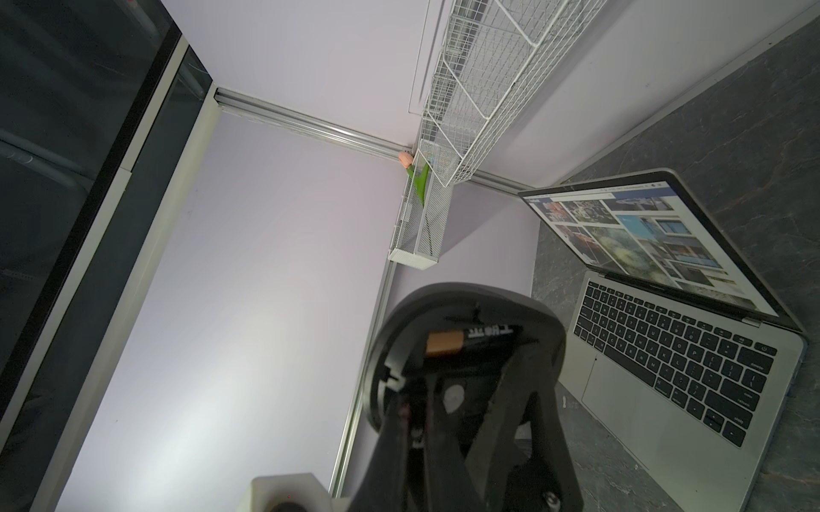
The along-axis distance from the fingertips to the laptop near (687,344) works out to 21.2 cm.
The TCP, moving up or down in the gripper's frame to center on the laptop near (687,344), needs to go 17.2 cm down.
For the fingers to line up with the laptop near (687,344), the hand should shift 34.2 cm right.
